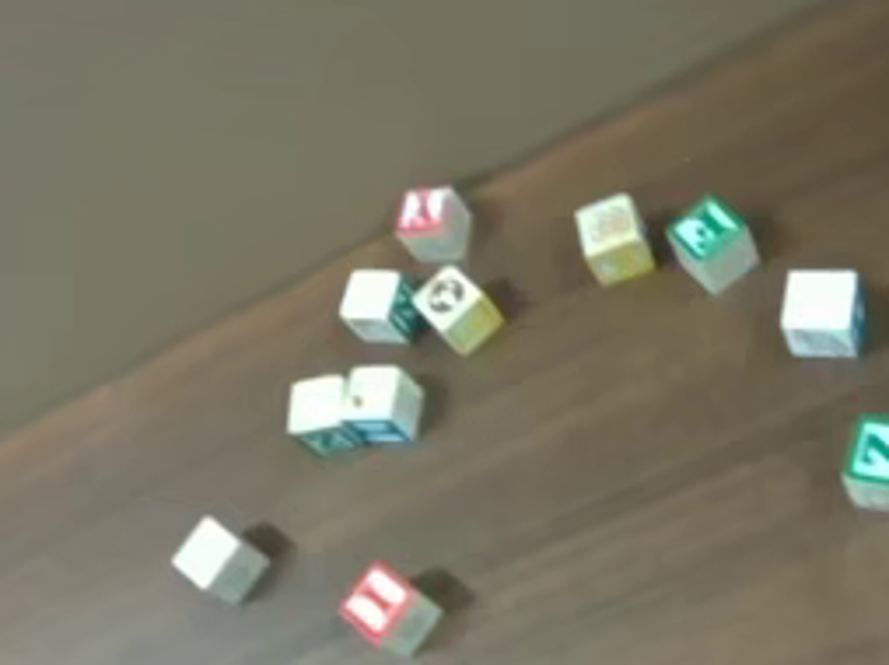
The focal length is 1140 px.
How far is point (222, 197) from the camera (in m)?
0.628
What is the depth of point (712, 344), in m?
0.560
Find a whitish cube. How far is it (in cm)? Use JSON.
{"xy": [222, 561], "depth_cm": 57.9}
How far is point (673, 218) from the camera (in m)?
0.603
